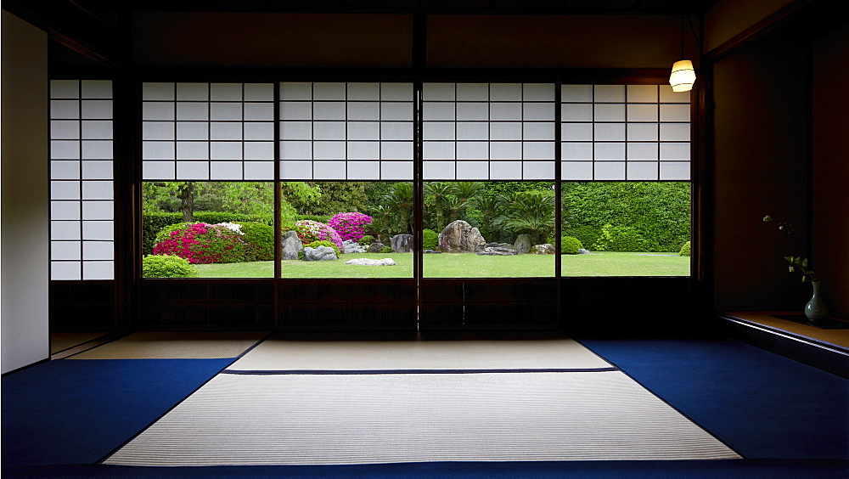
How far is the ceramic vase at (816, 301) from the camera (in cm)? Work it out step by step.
Edges: (811, 280), (821, 320)
Real size ≈ 33.0 cm
Apparent size = √((821 − 811)² + (320 − 280)²) = 41 px
Focal length ≈ 480 px
Depth = focal length × real size / apparent size = 480 × 33.0 / 41 = 386.3 cm
